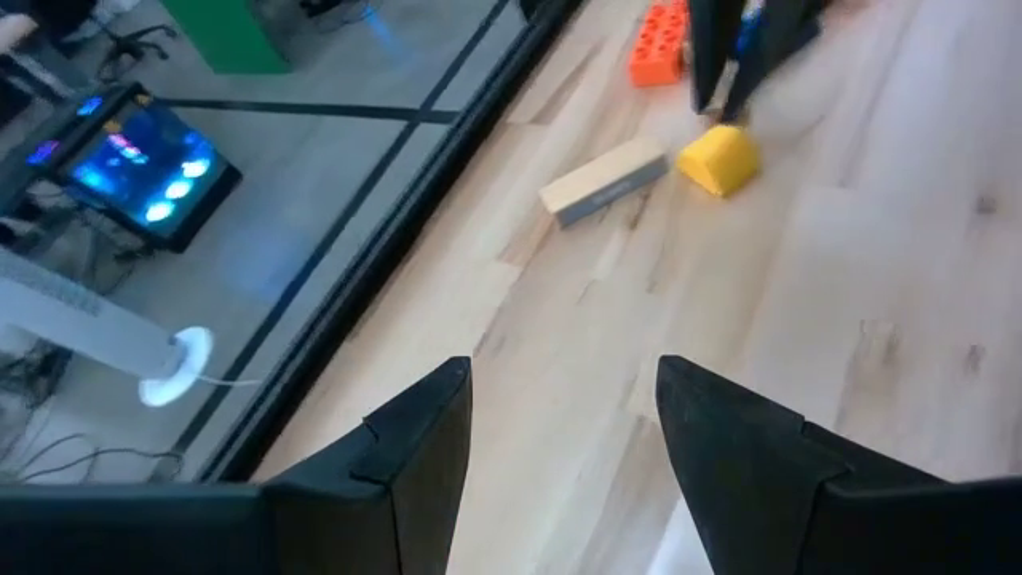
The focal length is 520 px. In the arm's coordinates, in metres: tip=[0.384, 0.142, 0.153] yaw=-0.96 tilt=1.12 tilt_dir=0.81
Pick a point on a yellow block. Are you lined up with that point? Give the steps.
Yellow block: pixel (719, 160)
Where the gripper would land, going straight down: (669, 553)
Gap right in the image ≈ 0.066 m
Gap up in the image ≈ 0.173 m
Image right, in the arm's axes = (cos(yaw), sin(yaw)) = (cos(-0.96), sin(-0.96)) = (0.574, -0.819)
Image up, in the arm's axes = (-sin(yaw), cos(yaw)) = (0.819, 0.574)
Move = gap right × image right + gap up × image up = 0.066 × (0.574, -0.819) + 0.173 × (0.819, 0.574) = (0.180, 0.045) m
New position = tip + move = (0.384, 0.142) + (0.180, 0.045) = (0.564, 0.187) m
Length of the move = √(0.180² + 0.045²) = 0.186 m
Lined up (within 0.02 m)? 0.186 ≥ 0.02, so no
